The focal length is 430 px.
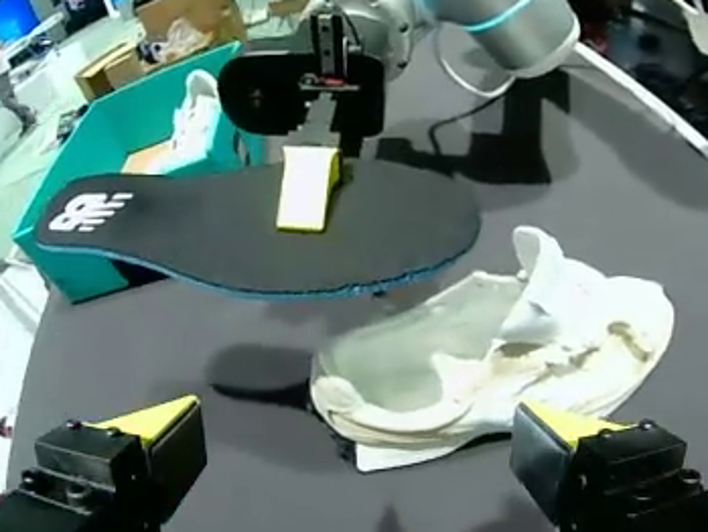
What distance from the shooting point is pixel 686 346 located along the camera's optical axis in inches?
11.65

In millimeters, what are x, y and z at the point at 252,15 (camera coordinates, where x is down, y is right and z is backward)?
(-2512, -1054, -3719)

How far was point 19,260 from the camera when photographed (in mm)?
1992

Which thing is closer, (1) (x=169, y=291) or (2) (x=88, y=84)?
(1) (x=169, y=291)

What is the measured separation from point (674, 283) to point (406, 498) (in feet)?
1.055

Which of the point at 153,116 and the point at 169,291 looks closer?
the point at 169,291

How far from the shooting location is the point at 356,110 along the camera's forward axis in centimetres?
25.3

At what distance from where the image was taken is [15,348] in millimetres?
1500

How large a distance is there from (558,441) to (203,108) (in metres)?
0.588

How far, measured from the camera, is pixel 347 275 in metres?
0.175

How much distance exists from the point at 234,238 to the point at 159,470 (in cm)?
12.5

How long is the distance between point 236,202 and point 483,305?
0.169 metres

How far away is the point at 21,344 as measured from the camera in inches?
59.63

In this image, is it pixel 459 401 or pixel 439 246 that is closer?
pixel 439 246

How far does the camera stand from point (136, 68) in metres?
2.599

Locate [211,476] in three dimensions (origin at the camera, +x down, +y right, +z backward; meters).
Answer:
(0.184, -0.125, -0.329)

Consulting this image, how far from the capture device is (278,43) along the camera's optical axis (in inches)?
9.75

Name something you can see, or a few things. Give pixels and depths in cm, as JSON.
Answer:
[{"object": "insole", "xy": [260, 224], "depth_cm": 19.6}, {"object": "shoe", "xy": [493, 356], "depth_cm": 23.6}]
